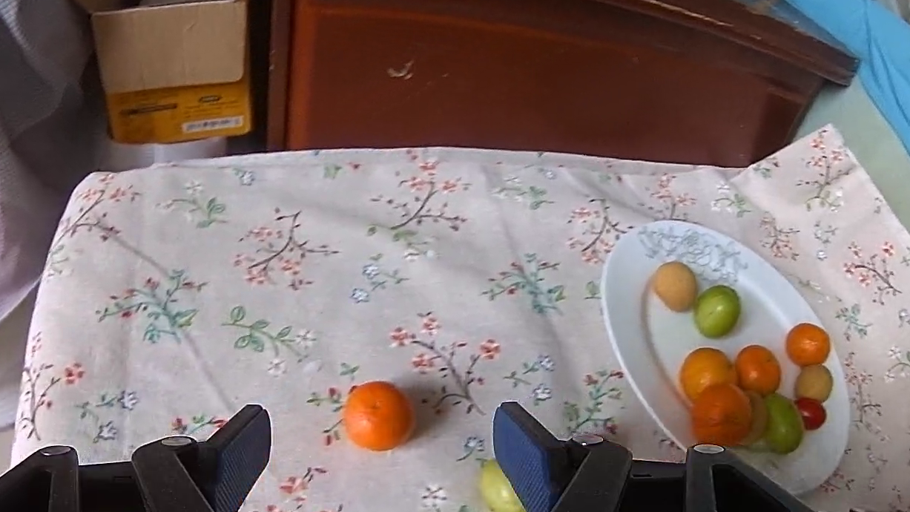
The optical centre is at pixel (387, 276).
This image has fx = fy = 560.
Input: Report the vector from the camera to the loose mandarin as three numbers in cm, with axes x forward, y left, z up.
Output: (22.2, 0.3, -5.4)
